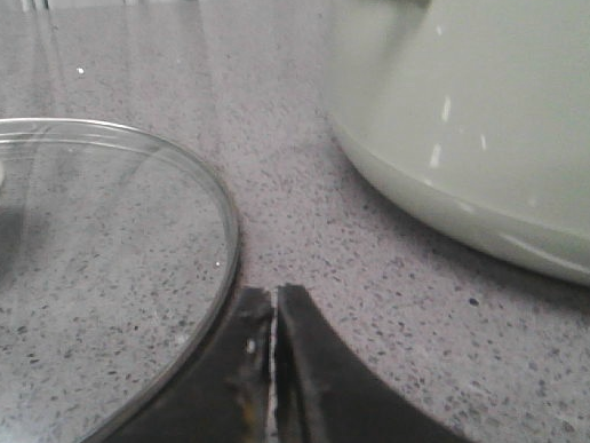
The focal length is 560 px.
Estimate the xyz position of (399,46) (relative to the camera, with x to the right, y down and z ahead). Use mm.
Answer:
(37, -62, 200)

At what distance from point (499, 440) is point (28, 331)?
157 millimetres

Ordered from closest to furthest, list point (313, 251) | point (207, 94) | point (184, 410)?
point (184, 410) < point (313, 251) < point (207, 94)

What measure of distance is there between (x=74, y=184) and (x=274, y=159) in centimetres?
10.4

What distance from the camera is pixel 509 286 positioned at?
0.220 metres

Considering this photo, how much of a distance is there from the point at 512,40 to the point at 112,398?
0.535ft

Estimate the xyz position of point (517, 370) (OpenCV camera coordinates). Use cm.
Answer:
(7.1, 4.7, 18.8)

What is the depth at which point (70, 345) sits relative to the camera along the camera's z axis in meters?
0.193

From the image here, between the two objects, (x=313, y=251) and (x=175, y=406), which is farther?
(x=313, y=251)

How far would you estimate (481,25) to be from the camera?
0.174 m

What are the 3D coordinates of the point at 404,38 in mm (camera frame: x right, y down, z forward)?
(38, -64, 198)

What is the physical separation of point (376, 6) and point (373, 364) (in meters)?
0.126

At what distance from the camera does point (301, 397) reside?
0.270 feet

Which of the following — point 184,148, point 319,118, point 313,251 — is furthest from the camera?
point 319,118

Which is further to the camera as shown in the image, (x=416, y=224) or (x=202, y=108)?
(x=202, y=108)

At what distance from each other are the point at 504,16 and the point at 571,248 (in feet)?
0.253

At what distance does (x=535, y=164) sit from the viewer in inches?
7.09

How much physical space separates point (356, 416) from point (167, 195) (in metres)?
0.218

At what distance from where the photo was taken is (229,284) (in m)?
0.215

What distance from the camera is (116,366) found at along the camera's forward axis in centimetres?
18.6

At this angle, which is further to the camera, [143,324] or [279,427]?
[143,324]

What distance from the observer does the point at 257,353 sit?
85mm

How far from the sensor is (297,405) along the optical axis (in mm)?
86
